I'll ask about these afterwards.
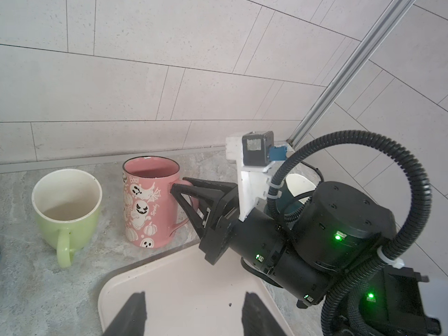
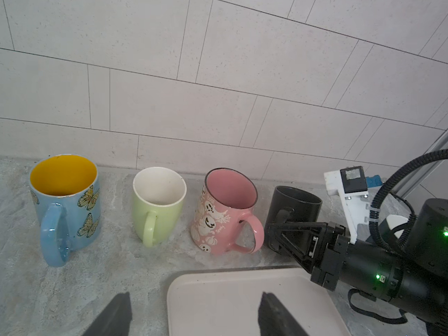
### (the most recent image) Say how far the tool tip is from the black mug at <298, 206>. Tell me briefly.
The straight-line distance between the gripper tips and the black mug at <298, 206> is 0.336 meters.

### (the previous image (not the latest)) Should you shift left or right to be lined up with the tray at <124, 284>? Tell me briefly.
Aligning the TCP with the tray at <124, 284> requires a shift to the left.

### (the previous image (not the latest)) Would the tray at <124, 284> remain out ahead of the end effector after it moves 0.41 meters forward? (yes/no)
No

